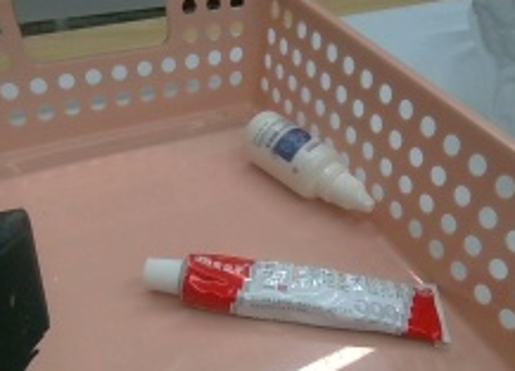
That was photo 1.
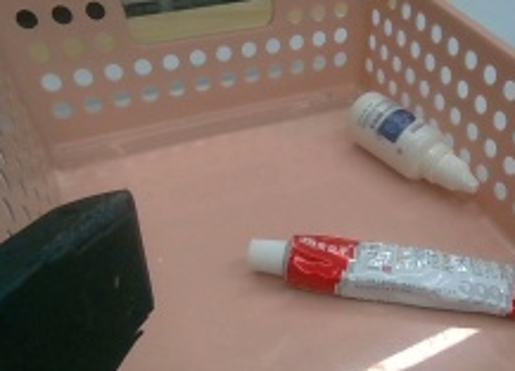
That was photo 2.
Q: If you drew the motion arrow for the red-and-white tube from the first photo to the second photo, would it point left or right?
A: right
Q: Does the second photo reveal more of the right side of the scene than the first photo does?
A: no
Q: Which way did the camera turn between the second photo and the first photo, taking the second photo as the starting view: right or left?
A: right
